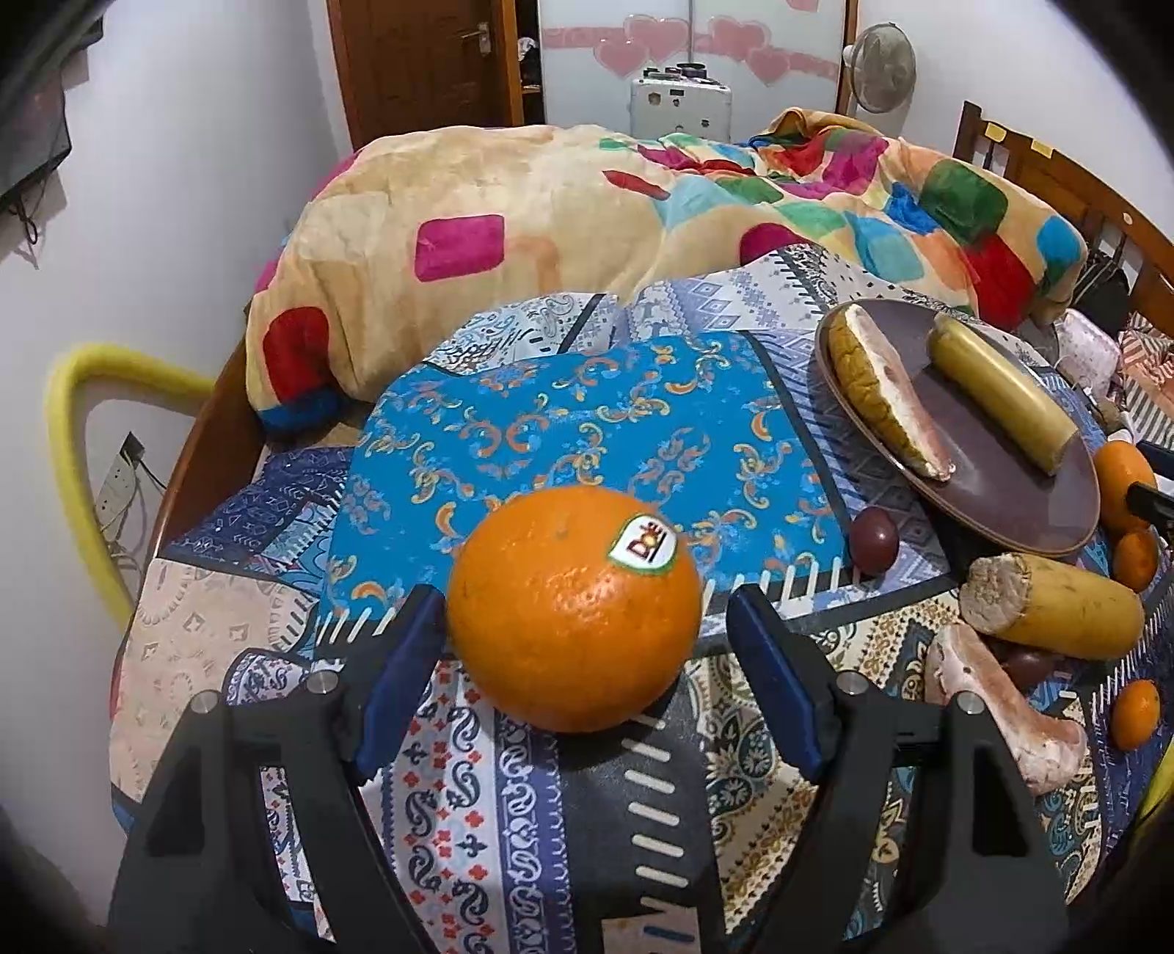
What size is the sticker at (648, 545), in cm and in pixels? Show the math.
Actual span ~ 1.3 cm
Endpoints: (621, 532), (673, 558)
Span in pixels = sqrt((673 - 621)**2 + (558 - 532)**2) = 58 px
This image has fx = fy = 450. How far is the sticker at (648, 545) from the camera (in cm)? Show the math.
Distance = focal length * actual span / span in pixels = 450 * 1.3 / 58 = 10.1 cm
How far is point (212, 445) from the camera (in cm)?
34.5
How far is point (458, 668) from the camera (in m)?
0.129
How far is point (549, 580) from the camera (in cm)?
9.3
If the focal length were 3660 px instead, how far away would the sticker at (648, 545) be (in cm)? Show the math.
Distance = focal length * actual span / span in pixels = 3660 * 1.3 / 58 = 82.0 cm
